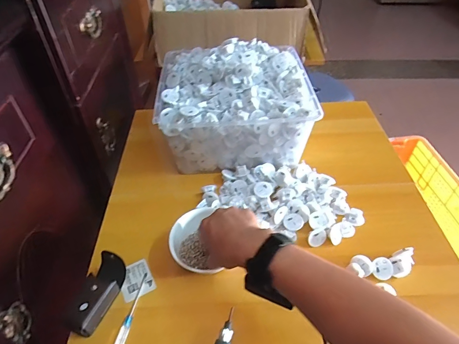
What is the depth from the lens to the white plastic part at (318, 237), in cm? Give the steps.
Opposite edges: (317, 228), (317, 247)
Actual size across the view ≈ 3.2 cm
Apparent size = 247 − 228 = 19 px
Focal length ≈ 330 px
Distance from the camera = focal length × actual size ÷ apparent size = 330 × 3.2 ÷ 19 = 55.6 cm
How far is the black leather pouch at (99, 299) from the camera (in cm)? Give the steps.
Opposite edges: (120, 257), (72, 332)
Actual size across the view ≈ 13.2 cm
Apparent size = √((120 − 72)² + (332 − 257)²) = 89 px
Distance from the camera = focal length × actual size ÷ apparent size = 330 × 13.2 ÷ 89 = 48.9 cm
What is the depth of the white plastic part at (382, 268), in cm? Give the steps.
Opposite edges: (382, 256), (382, 280)
Actual size across the view ≈ 3.7 cm
Apparent size = 280 − 256 = 24 px
Distance from the camera = focal length × actual size ÷ apparent size = 330 × 3.7 ÷ 24 = 50.9 cm
